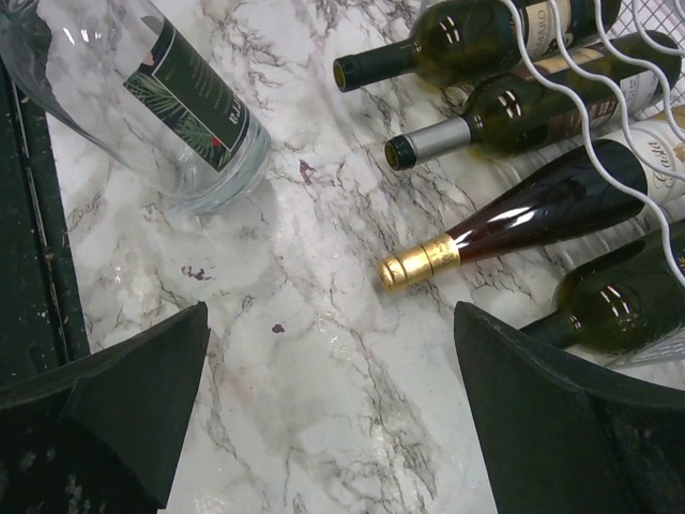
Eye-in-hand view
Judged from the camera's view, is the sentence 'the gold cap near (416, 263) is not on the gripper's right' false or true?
false
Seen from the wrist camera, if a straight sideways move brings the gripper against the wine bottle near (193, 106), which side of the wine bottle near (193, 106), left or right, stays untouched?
left
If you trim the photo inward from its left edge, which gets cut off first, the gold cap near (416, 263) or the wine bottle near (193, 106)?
the wine bottle
